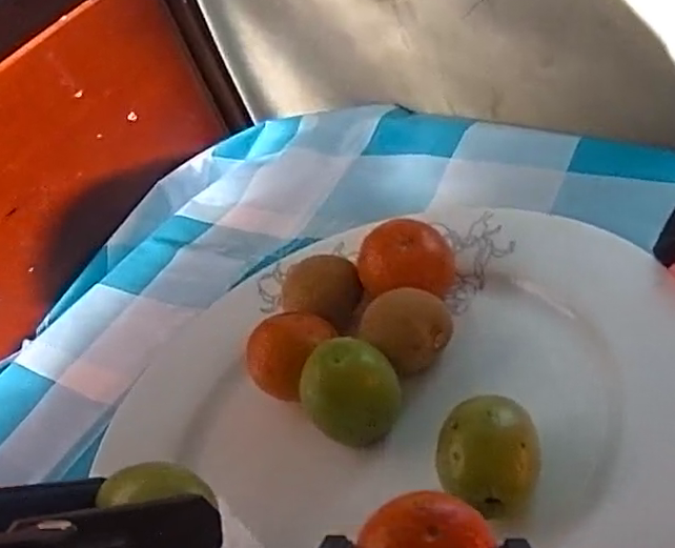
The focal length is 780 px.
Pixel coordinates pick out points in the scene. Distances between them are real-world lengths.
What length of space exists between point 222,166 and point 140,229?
0.188 feet

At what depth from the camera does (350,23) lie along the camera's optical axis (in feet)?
1.25

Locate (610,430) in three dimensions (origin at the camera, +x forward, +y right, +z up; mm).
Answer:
(203, 75, -42)

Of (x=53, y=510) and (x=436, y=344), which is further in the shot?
(x=436, y=344)

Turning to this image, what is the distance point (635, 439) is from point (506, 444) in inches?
1.46

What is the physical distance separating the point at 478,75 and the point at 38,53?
0.22 m

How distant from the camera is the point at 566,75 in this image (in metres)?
0.32

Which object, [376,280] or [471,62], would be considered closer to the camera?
[376,280]

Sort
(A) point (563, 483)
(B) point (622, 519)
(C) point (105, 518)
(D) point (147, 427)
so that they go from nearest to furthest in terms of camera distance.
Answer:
(C) point (105, 518) < (B) point (622, 519) < (A) point (563, 483) < (D) point (147, 427)

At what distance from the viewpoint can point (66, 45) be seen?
380 mm

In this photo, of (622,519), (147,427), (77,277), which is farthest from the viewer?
(77,277)

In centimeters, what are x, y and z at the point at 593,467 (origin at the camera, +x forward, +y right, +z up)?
(19.6, 6.8, -5.1)

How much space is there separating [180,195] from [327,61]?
0.354 feet

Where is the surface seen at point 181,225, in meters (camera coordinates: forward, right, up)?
(0.404, -0.082, 0.026)

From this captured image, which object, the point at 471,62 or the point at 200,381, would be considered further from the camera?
the point at 471,62

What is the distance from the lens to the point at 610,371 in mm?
219

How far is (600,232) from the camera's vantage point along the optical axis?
261 millimetres

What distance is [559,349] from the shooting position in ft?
0.78

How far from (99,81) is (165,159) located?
64mm

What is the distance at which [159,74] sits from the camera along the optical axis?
1.403 feet

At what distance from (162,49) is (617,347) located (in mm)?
312

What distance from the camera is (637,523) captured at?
6.73 inches

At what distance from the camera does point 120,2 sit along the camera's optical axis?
0.40 m
